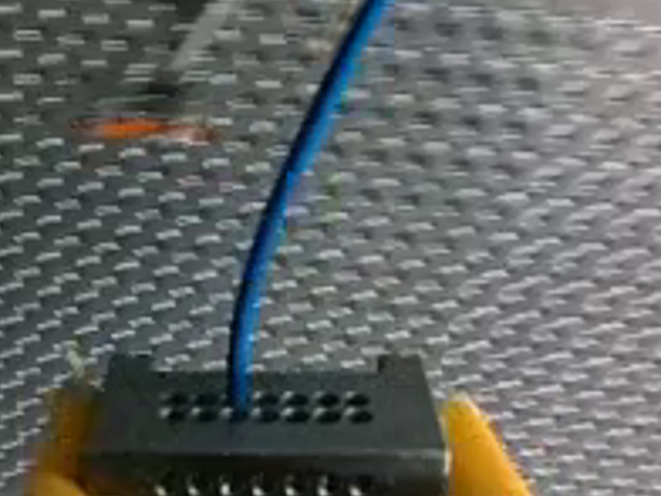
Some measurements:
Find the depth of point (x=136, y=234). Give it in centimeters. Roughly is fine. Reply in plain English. I'd estimate 49 cm.
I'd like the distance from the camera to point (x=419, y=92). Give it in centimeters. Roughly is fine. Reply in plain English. Estimated at 46 cm.
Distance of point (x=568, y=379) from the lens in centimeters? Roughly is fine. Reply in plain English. 52 cm from the camera.
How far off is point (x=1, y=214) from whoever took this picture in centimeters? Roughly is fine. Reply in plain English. 49 cm or so.
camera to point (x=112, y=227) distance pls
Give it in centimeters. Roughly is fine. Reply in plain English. Roughly 49 cm.
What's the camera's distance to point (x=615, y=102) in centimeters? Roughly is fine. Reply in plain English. I'd say 46 cm.
